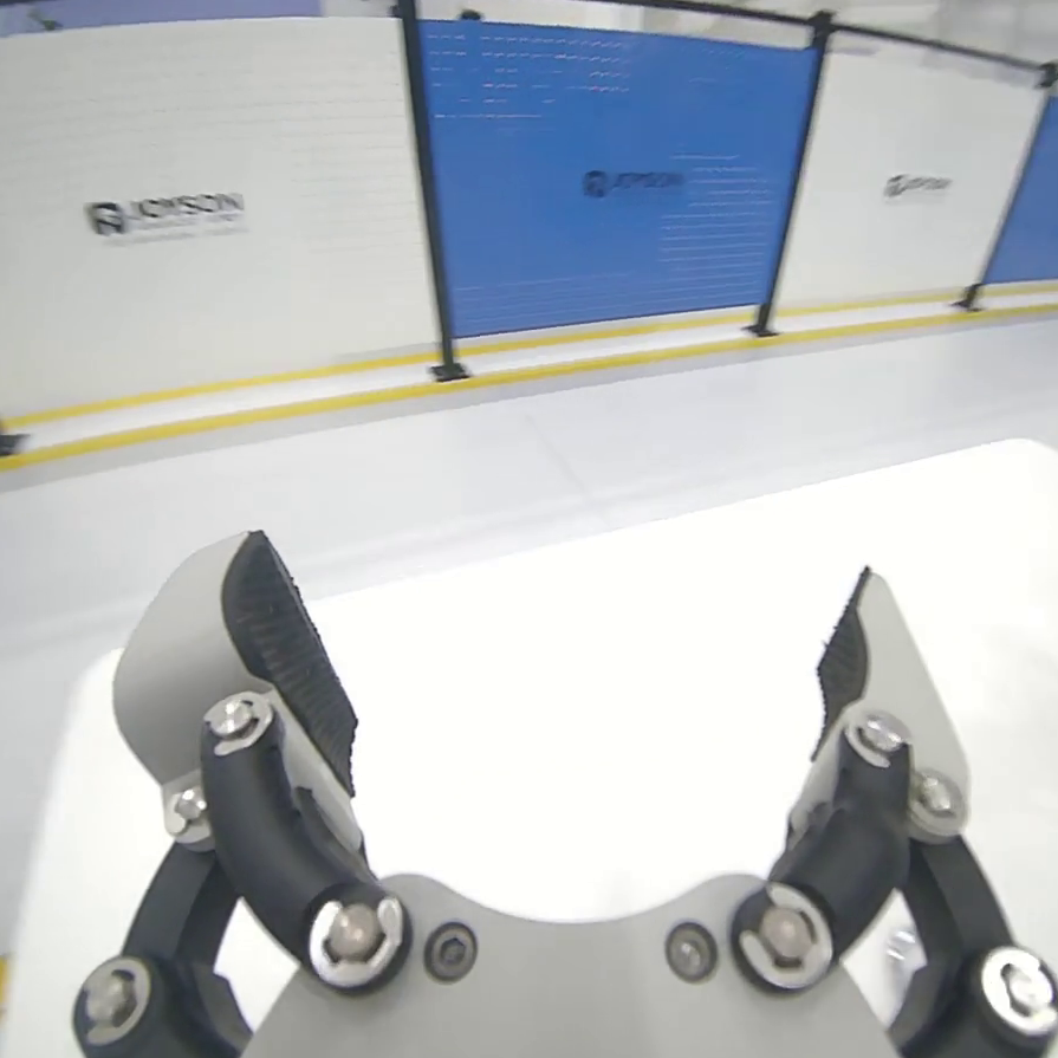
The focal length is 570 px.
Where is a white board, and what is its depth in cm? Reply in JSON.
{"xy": [2, 143], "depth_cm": 123.5}
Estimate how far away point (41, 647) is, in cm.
113.6
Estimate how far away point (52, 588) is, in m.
1.246
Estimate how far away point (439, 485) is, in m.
1.587
